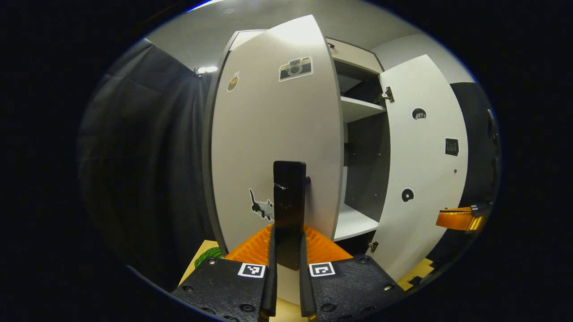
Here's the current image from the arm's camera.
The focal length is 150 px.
[request] Are the camera and pixel (269,59) separated by more than 30cm?
[reply] No
[request] Let me know the depth of pixel (362,121). Give it in cm. Round it. Reply in plain English.
[reply] Pixel (362,121) has a depth from the camera of 50cm.
[request] camera to pixel (285,67) distance pls
Give it in cm. Round it. Reply in plain English.
[reply] Pixel (285,67) lies at roughly 15cm from the camera.
[request] How far is pixel (204,247) from me, looking through this camera? Give it in cm. Round it. Reply in plain English.
[reply] From the viewpoint of this photo, pixel (204,247) is 61cm away.
[request] checking depth order, pixel (229,235) or pixel (405,165) nearer the camera? Reply in plain English.
[reply] Comparing how far pixel (229,235) and pixel (405,165) are from the camera, the nearer is pixel (229,235).
[request] What is the distance between pixel (269,59) and pixel (196,184), measured point to point? Give it in cm. Round it. Reply in plain English.
[reply] Pixel (269,59) and pixel (196,184) sit about 94cm from each other.
